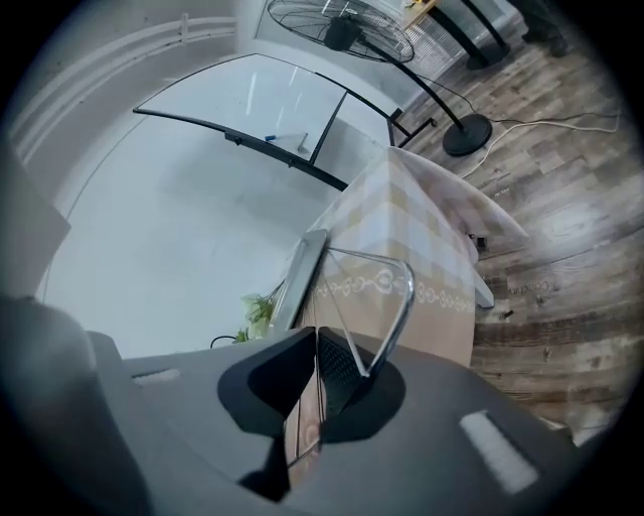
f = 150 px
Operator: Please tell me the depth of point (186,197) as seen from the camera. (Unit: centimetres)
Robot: 55.2 cm
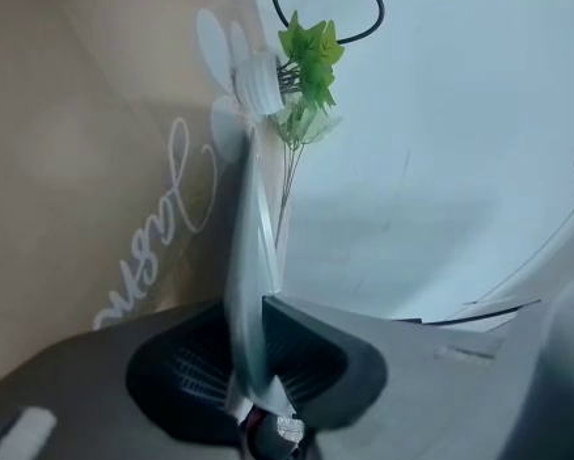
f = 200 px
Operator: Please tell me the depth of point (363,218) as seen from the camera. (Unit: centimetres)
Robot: 62.9 cm
